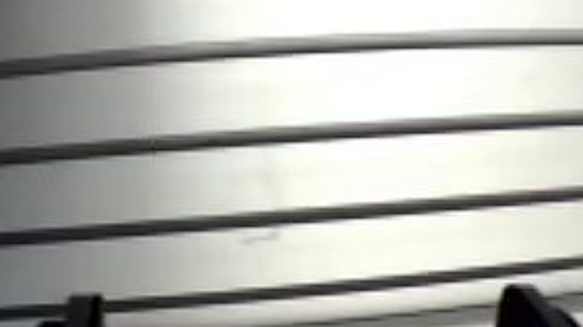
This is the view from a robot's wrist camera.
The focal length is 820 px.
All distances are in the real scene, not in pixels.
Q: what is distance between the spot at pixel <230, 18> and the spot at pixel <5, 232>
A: 0.177 m
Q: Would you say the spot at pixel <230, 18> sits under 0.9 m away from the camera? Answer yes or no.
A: yes
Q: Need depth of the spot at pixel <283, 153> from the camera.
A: 0.452 m
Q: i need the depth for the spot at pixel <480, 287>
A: 0.511 m
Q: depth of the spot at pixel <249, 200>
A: 0.459 m
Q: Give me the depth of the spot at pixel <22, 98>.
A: 0.414 m
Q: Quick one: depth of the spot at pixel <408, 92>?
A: 0.451 m
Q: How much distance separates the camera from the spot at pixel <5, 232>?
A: 0.445 m
